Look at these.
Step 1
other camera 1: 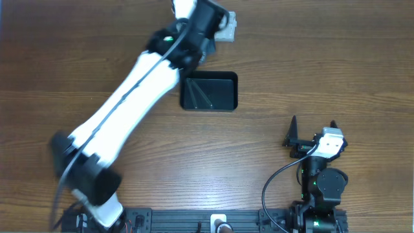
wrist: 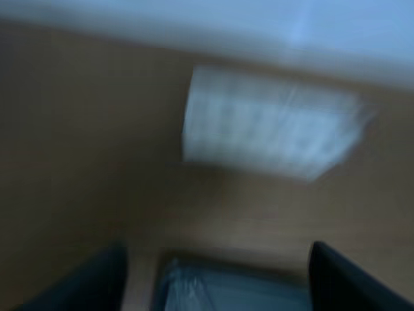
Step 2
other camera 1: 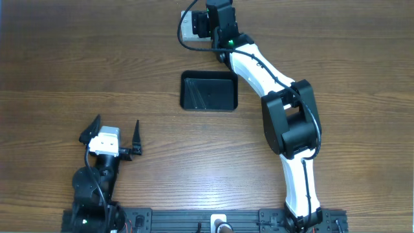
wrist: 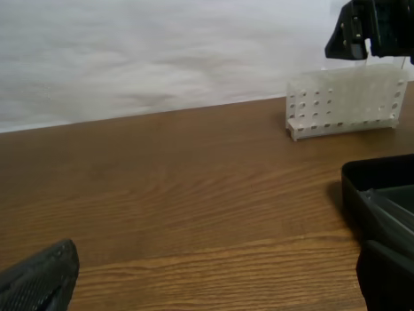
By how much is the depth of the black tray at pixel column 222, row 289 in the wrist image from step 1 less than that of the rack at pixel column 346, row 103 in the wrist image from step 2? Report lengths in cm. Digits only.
11.7
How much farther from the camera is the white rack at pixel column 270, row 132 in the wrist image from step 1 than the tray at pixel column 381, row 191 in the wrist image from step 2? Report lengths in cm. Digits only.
7.3
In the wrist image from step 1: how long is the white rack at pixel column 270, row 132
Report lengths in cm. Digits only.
26.3
